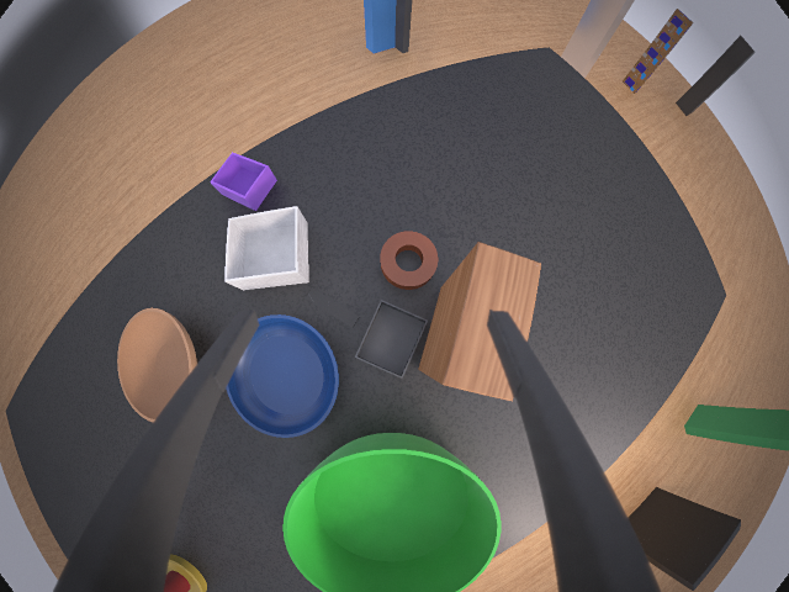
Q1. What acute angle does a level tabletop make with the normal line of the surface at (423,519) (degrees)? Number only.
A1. 90

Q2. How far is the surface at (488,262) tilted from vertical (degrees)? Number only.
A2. 90

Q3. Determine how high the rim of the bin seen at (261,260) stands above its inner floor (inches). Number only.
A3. 2

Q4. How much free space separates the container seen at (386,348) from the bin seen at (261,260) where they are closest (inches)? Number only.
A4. 4

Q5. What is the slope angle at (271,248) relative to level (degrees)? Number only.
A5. 0

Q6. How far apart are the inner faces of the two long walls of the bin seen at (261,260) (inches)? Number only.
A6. 3

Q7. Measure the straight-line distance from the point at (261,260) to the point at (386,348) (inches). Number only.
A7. 7

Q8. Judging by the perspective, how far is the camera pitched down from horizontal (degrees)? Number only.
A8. 80

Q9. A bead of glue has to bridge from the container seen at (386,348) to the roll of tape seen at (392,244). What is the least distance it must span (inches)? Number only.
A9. 1

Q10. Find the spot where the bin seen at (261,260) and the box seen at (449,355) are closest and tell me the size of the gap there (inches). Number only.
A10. 6

